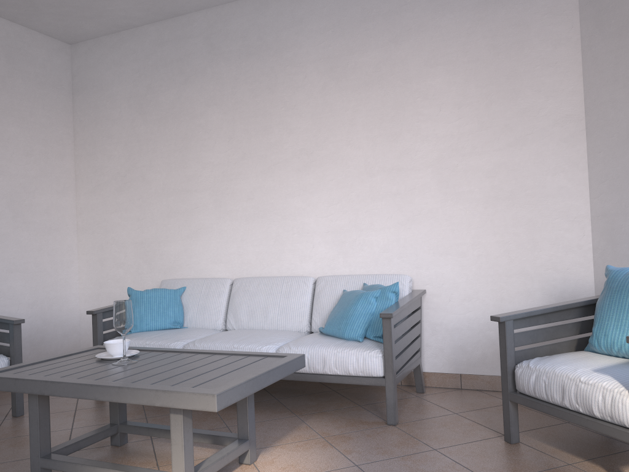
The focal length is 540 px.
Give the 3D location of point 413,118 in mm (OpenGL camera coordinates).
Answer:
(667, 787, -3663)

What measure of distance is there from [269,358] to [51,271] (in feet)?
9.90

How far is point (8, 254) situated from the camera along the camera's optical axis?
14.1ft

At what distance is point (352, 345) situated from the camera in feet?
9.98

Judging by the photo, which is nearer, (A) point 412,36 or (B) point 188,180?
(A) point 412,36

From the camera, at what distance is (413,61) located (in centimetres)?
366

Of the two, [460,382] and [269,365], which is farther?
[460,382]

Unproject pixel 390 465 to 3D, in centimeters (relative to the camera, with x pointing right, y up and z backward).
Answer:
(33, -99, -236)

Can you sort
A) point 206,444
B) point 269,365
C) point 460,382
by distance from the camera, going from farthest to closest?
point 460,382, point 206,444, point 269,365

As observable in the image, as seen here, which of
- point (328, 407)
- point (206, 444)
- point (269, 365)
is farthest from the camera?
point (328, 407)

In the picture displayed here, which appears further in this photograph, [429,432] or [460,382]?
[460,382]

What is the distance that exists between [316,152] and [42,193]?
2.42 metres

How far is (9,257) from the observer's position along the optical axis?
430 cm

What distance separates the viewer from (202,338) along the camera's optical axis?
11.7ft

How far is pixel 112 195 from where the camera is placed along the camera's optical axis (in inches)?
187

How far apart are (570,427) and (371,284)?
139 cm

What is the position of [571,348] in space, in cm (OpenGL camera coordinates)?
(129, -56, -273)

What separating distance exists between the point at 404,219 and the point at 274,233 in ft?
3.27

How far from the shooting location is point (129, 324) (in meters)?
2.48

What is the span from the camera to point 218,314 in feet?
13.0

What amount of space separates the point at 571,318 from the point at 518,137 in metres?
1.22

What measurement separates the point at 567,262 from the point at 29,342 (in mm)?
4068

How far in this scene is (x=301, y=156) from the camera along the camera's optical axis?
13.1 ft
